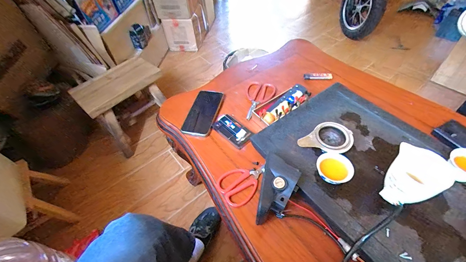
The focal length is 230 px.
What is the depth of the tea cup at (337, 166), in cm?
44.2
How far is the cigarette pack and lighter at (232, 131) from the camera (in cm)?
59.4
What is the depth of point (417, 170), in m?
0.347
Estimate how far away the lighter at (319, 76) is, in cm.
69.5
